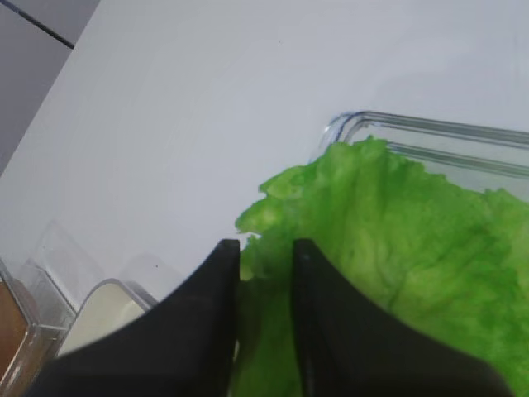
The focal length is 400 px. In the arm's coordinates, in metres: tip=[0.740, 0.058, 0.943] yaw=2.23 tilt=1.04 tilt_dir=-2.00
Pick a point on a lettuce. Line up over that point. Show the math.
Lettuce: pixel (397, 249)
Where the gripper would land: (265, 268)
Error right in the picture ≈ 0.025 m
Error up in the picture ≈ 0.014 m
Picture right, in the arm's axes = (cos(yaw), sin(yaw)) = (cos(2.23), sin(2.23)) = (-0.612, 0.790)
Picture up, in the arm's axes = (-sin(yaw), cos(yaw)) = (-0.790, -0.612)
Move = error right × picture right + error up × picture up = 0.025 × (-0.612, 0.790) + 0.014 × (-0.790, -0.612) = (-0.026, 0.011) m
Goal = tip + move = (0.740, 0.058) + (-0.026, 0.011) = (0.714, 0.069) m
Distance to move = √((-0.026)² + 0.011²) = 0.028 m
Lined up before moving (within 0.02 m)? 0.028 ≥ 0.02, so no
